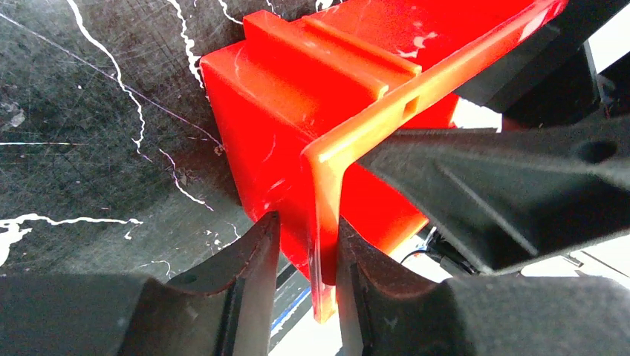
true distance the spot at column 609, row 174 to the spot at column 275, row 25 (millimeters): 113
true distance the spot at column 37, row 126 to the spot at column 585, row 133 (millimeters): 163
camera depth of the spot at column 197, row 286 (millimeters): 69
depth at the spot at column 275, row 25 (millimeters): 117
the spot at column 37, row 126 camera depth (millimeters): 96
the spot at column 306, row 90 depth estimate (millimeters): 109
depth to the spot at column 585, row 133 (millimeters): 92
